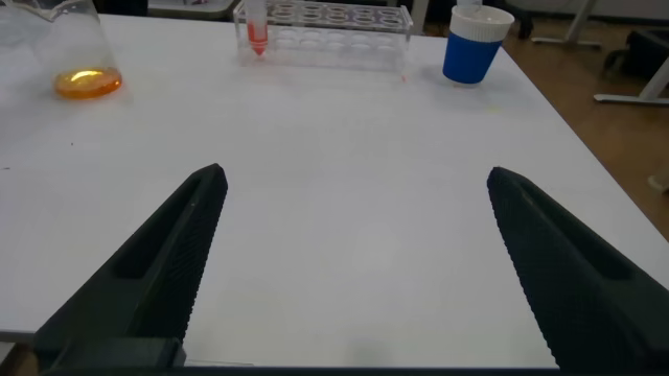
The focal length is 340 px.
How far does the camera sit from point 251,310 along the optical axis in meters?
0.237

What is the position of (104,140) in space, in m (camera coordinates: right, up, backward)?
(-0.243, 0.055, -0.359)

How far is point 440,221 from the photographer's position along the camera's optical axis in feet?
0.999

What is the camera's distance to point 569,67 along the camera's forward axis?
2.371m

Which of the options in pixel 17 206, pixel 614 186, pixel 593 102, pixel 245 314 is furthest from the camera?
pixel 593 102

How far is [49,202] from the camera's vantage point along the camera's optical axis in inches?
11.60

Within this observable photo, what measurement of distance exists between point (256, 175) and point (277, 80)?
19.7 centimetres

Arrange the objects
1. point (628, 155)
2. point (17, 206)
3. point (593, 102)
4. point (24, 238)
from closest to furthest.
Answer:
point (24, 238), point (17, 206), point (628, 155), point (593, 102)

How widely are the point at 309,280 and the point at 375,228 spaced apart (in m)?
0.076

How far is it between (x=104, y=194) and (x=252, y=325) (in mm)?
191

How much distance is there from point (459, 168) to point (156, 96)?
14.80 inches

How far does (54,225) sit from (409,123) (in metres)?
0.368

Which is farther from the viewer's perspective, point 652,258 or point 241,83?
point 241,83

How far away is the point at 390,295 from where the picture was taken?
0.826 ft

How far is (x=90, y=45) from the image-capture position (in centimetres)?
37.9

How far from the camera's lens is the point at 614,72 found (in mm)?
2354

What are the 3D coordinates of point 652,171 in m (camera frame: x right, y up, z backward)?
(1.490, 0.092, -1.557)

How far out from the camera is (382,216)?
306 mm

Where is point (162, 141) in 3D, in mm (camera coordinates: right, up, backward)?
(-182, 54, -363)

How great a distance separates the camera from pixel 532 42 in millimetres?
2691

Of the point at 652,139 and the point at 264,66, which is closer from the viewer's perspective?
the point at 264,66

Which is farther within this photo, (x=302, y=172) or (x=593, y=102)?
(x=593, y=102)

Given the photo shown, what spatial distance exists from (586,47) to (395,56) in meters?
3.082
